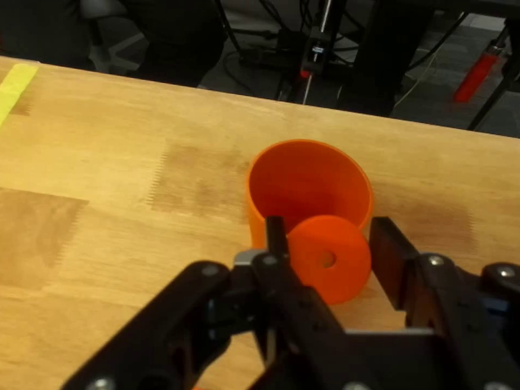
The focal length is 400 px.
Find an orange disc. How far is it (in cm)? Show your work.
Pixel: (326, 241)
Endpoints: (306, 218), (356, 295)
Size in pixels = √((356 - 306)² + (295 - 218)²) = 92 px
True size ≈ 3.7 cm
Distance from the camera = focal length · true size / size in pixels = 400 · 3.7 / 92 = 16.1 cm
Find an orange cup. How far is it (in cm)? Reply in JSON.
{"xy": [307, 182], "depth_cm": 28.3}
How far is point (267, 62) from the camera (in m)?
1.503
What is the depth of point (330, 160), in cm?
26.2
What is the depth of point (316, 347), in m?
0.081
